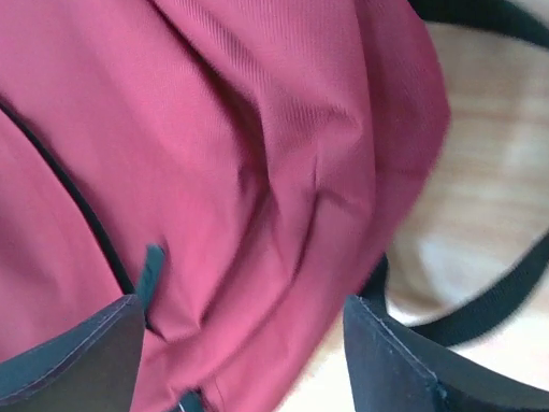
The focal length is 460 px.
The black strap at pixel (543, 257) - right of the hand or not?
yes
What is the Euclidean distance from the gripper fingertips to the red fabric at pixel (221, 133)? Give it in cm.
7.6
2 cm forward along the gripper axis — would that still leave it short of the black strap at pixel (543, 257)?
yes
